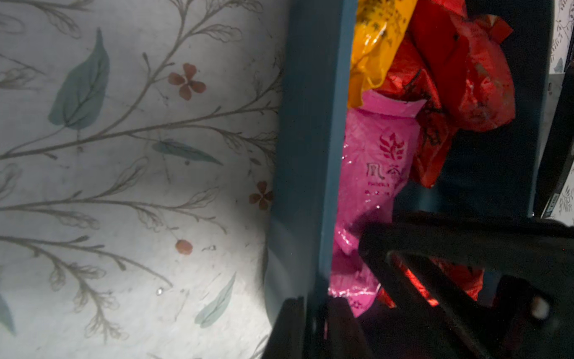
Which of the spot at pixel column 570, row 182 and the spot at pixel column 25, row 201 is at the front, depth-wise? the spot at pixel column 25, row 201
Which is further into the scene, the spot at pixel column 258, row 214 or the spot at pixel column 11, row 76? the spot at pixel column 258, row 214
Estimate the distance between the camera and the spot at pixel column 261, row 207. approximately 5.9 in
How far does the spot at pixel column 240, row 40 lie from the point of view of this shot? approximately 5.2 in
